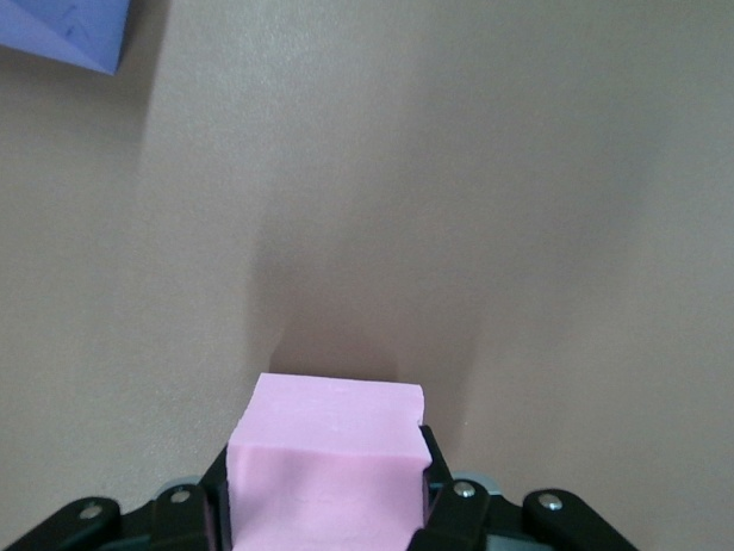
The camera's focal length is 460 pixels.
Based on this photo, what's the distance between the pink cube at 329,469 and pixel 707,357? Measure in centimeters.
~17.2 cm
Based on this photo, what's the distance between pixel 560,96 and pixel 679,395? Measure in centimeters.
~13.6 cm
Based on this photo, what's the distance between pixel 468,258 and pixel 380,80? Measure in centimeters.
~7.7 cm
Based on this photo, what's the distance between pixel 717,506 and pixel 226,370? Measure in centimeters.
~22.2 cm
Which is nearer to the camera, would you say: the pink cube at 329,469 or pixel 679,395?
The pink cube at 329,469
